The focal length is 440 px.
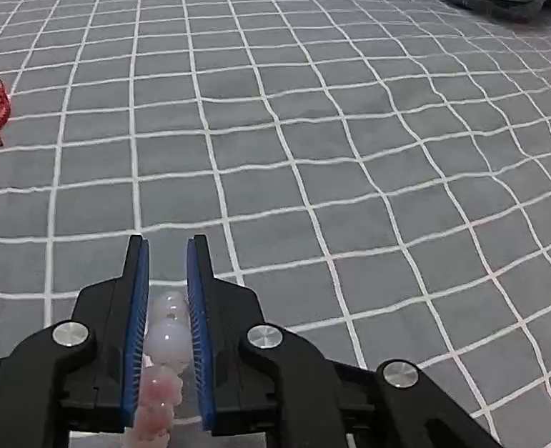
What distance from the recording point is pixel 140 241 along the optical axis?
11.3 centimetres

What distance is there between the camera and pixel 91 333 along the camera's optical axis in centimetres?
7.7

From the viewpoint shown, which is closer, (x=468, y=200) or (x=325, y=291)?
(x=325, y=291)

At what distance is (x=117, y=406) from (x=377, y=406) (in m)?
0.046

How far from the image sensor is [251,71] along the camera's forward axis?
0.340 metres

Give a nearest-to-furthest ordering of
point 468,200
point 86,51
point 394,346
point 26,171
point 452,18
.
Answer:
point 394,346
point 26,171
point 468,200
point 86,51
point 452,18

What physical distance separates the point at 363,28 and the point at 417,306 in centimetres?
30.2

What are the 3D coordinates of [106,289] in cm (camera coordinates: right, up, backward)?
(-3.7, -1.6, -9.3)

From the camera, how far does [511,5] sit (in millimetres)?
463

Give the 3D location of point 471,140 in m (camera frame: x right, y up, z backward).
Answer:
(0.153, 0.056, -0.311)

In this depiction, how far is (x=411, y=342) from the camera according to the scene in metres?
0.213

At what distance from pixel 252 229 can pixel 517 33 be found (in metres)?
0.451

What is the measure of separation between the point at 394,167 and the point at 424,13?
11.58 inches

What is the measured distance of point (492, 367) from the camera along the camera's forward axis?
204 mm

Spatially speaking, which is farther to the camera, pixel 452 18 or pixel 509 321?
pixel 452 18

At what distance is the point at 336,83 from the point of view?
0.338 metres

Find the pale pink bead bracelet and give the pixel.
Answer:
(164, 338)

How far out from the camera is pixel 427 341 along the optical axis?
214 millimetres
